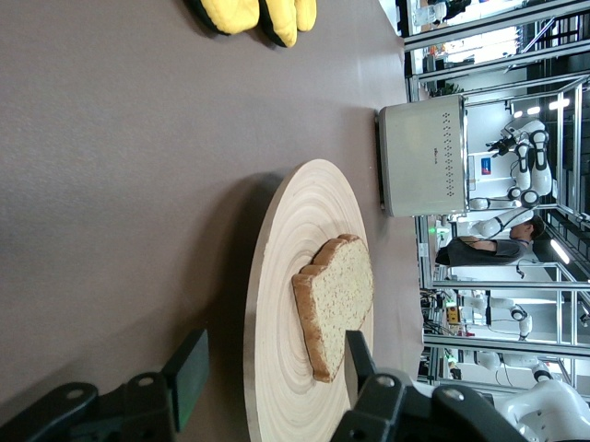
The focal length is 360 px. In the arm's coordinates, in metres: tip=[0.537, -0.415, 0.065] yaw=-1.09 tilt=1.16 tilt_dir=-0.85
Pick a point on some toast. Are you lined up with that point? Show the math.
Toast: pixel (337, 295)
Spot straight below the gripper: (160, 349)
Gap right in the picture ~ 0.201 m
Gap up in the picture ~ 0.017 m
Picture right, in the arm's axes = (cos(yaw), sin(yaw)) = (cos(-1.09), sin(-1.09)) = (0.462, -0.887)
Picture up, in the arm's axes = (-sin(yaw), cos(yaw)) = (0.887, 0.462)
Move = gap right * picture right + gap up * picture up = 0.201 * (0.462, -0.887) + 0.017 * (0.887, 0.462) = (0.108, -0.170) m
New position = tip + move = (0.537, -0.415) + (0.108, -0.170) = (0.645, -0.585) m
Length of the move = sqrt(0.108**2 + (-0.170)**2) = 0.201 m
Lined up (within 0.02 m)? 0.201 >= 0.02, so no
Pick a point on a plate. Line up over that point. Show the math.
Plate: pixel (285, 267)
Spot straight below the gripper: (160, 349)
Gap right in the picture ~ 0.118 m
Gap up in the picture ~ 0.045 m
Picture right, in the arm's axes = (cos(yaw), sin(yaw)) = (cos(-1.09), sin(-1.09)) = (0.462, -0.887)
Picture up, in the arm's axes = (-sin(yaw), cos(yaw)) = (0.887, 0.462)
Move = gap right * picture right + gap up * picture up = 0.118 * (0.462, -0.887) + 0.045 * (0.887, 0.462) = (0.094, -0.084) m
New position = tip + move = (0.537, -0.415) + (0.094, -0.084) = (0.631, -0.499) m
Length of the move = sqrt(0.094**2 + (-0.084)**2) = 0.126 m
Lined up before the move (within 0.02 m)? 0.126 >= 0.02, so no
